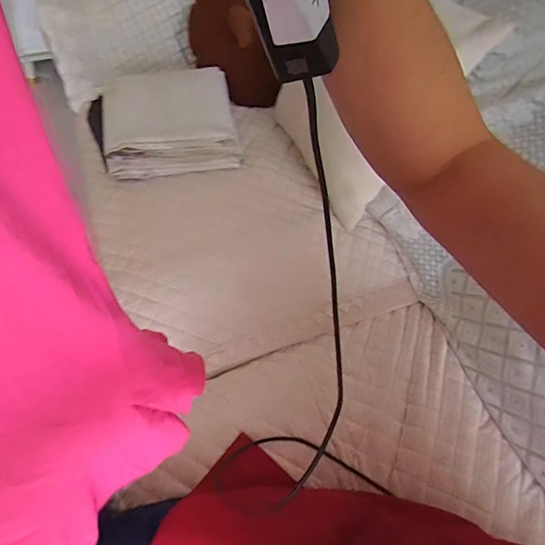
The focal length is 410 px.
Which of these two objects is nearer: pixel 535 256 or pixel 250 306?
pixel 535 256

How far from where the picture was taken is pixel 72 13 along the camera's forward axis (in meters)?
1.016

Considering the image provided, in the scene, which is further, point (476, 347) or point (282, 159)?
point (282, 159)

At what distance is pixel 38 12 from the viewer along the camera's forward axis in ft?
3.393

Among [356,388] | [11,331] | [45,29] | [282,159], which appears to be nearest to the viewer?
[11,331]

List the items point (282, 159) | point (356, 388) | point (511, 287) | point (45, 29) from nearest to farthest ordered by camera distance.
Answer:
point (511, 287)
point (356, 388)
point (282, 159)
point (45, 29)

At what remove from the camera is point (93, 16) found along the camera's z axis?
1.033 metres

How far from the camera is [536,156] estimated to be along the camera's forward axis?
0.629 metres

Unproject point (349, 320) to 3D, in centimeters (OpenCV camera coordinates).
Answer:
(13.7, 8.5, 73.4)

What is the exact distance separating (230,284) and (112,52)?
0.790 meters

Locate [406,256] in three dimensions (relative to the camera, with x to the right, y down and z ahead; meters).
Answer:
(0.259, -0.030, 0.794)

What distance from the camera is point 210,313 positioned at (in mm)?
697

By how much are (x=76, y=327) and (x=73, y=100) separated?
112.6 centimetres

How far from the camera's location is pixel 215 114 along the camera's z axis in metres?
0.925

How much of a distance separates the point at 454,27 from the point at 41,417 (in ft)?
2.372

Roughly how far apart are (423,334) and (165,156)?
2.014ft

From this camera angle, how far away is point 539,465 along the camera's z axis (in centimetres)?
56.1

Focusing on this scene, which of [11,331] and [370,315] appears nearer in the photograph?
[11,331]

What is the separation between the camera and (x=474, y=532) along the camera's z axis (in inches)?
17.86

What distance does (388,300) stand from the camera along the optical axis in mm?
768

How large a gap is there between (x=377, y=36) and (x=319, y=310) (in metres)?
0.537

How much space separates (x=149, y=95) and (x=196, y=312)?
0.516 m

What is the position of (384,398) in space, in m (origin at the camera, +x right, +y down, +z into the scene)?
(0.173, 0.195, 0.637)
